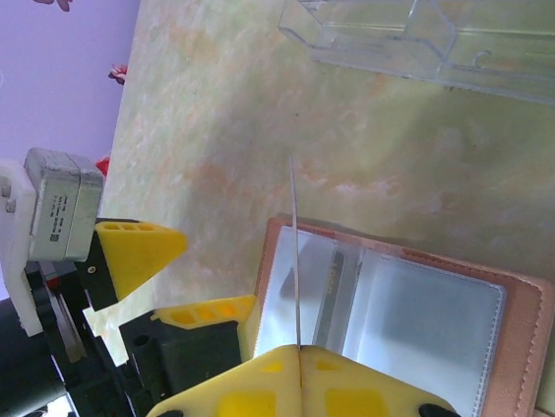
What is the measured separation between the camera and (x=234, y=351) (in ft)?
0.593

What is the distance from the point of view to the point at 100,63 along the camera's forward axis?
0.700 meters

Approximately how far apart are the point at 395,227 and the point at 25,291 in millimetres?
162

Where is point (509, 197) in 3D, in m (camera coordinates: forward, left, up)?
(0.137, -0.085, 0.004)

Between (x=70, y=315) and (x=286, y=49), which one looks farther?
(x=286, y=49)

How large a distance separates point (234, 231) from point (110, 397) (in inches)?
5.54

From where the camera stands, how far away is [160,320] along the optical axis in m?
0.169

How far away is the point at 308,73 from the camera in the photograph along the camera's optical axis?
0.812 feet

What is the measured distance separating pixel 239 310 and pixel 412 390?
134 mm

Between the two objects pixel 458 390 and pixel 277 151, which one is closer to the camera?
pixel 458 390

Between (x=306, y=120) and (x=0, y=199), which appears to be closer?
(x=0, y=199)

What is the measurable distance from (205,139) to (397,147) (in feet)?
0.705

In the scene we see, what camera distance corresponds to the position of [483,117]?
0.150 metres

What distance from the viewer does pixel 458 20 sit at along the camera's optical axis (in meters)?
0.166

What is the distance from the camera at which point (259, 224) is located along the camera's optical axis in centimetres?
26.2

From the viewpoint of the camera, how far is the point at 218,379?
75 mm

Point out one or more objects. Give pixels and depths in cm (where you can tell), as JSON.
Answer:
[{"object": "card holder", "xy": [418, 322], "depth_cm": 14.9}, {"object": "credit card", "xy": [296, 263]}]

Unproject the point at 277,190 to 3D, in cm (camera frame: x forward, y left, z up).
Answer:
(25.2, -0.1, 1.2)
